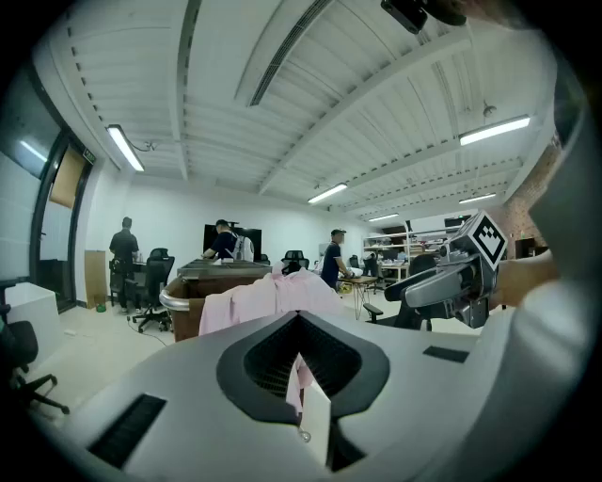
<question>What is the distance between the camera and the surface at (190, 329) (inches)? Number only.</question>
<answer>9</answer>
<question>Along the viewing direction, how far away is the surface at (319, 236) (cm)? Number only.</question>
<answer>476</answer>
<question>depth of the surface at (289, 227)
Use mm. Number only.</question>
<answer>4098</answer>
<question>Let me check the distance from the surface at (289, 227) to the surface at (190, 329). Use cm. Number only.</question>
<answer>390</answer>
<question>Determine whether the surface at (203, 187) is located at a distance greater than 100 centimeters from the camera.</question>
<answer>Yes</answer>
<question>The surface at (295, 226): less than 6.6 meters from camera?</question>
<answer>Yes</answer>
